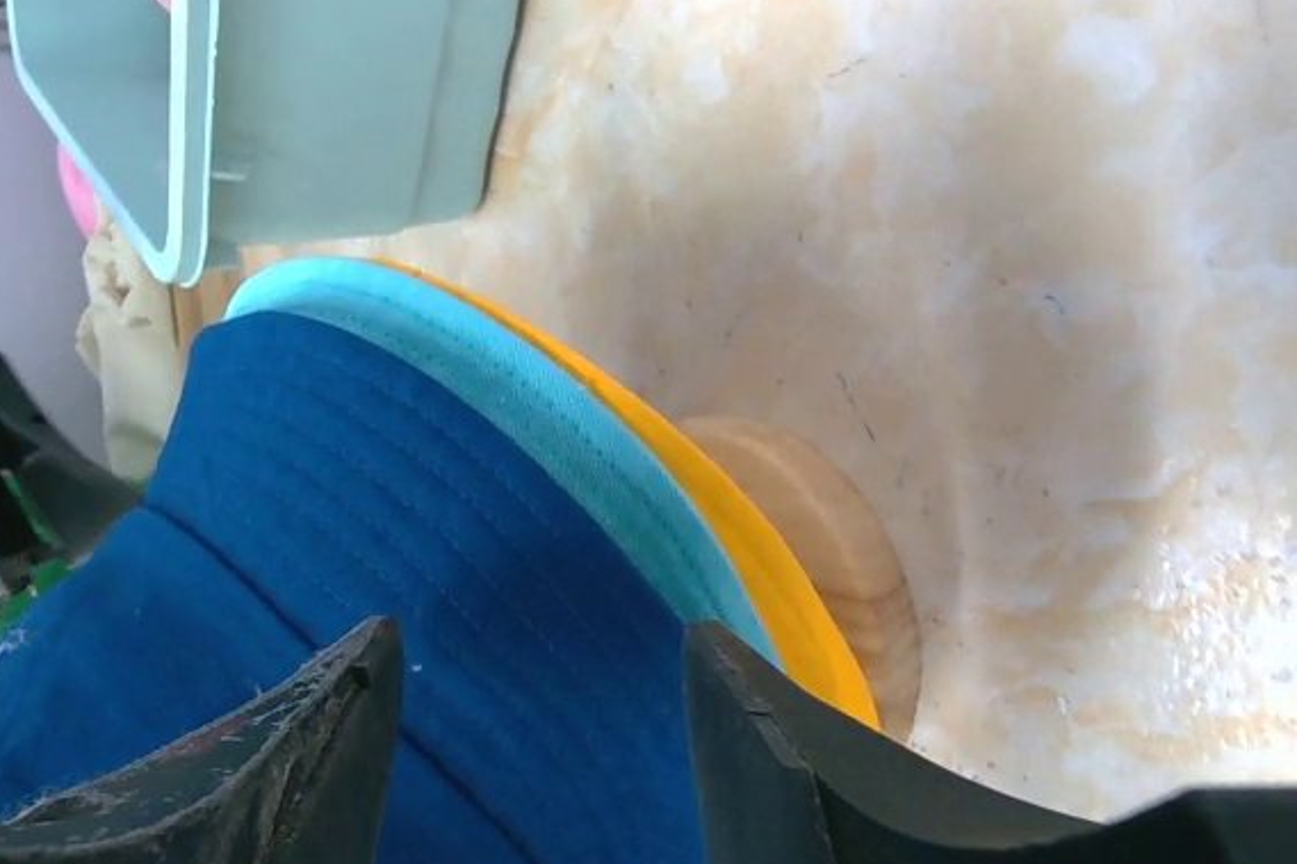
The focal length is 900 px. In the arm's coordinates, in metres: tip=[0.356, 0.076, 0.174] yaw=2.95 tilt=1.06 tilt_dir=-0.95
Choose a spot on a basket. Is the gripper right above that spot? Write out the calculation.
Basket: at (295, 85)
Going straight down, the gripper lands at: (643, 599)
Offset right in the picture ≈ -0.212 m
Offset up in the picture ≈ 0.125 m
Picture right, in the arm's axes = (cos(yaw), sin(yaw)) = (cos(2.95), sin(2.95)) = (-0.982, 0.190)
Picture up, in the arm's axes = (-sin(yaw), cos(yaw)) = (-0.190, -0.982)
Move = offset right * picture right + offset up * picture up = -0.212 * (-0.982, 0.190) + 0.125 * (-0.190, -0.982) = (0.184, -0.163) m
Goal = tip + move = (0.356, 0.076) + (0.184, -0.163) = (0.540, -0.087) m
Length of the move = sqrt(0.184^2 + (-0.163)^2) = 0.246 m
Lined up (within 0.02 m)? 0.246 >= 0.02, so no
